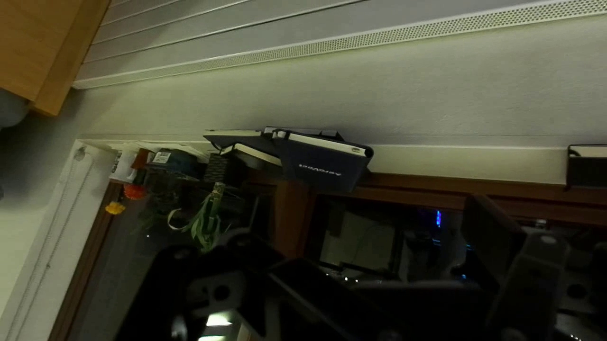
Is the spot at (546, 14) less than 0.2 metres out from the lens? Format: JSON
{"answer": false}

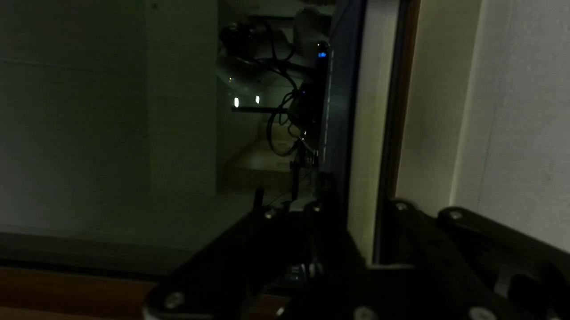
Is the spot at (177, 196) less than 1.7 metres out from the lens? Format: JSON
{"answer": false}

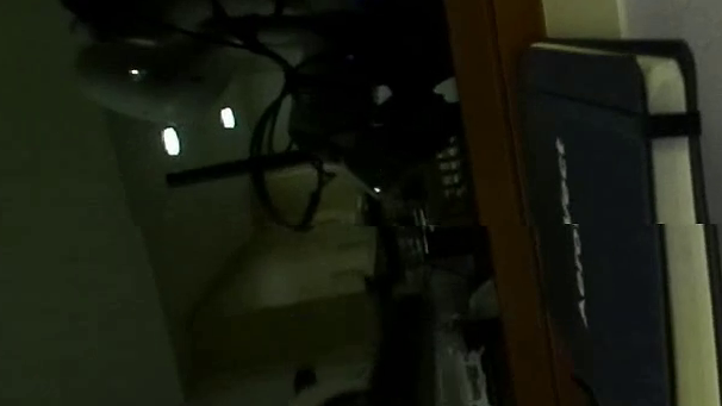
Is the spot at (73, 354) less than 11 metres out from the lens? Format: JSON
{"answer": true}

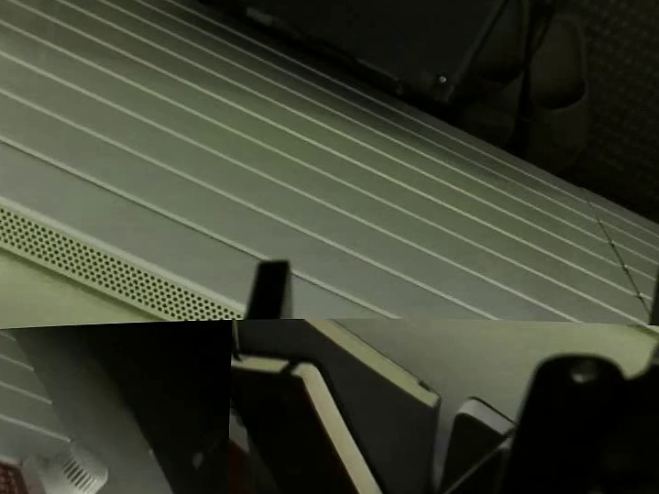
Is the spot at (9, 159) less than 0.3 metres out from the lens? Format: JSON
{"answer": false}

